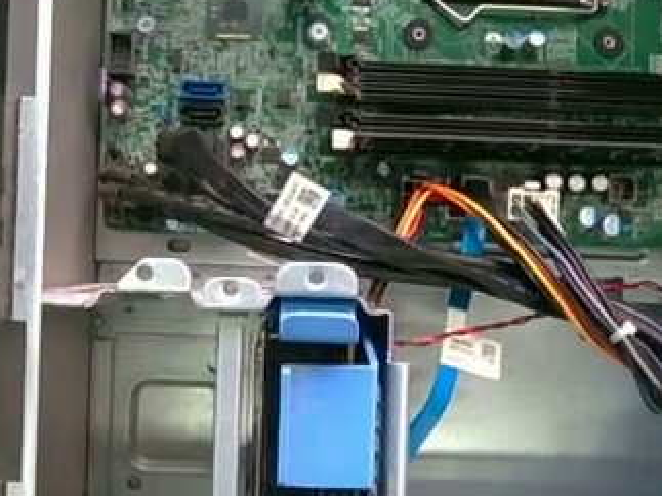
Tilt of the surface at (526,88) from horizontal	11°
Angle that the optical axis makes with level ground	86°
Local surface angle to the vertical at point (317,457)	86°
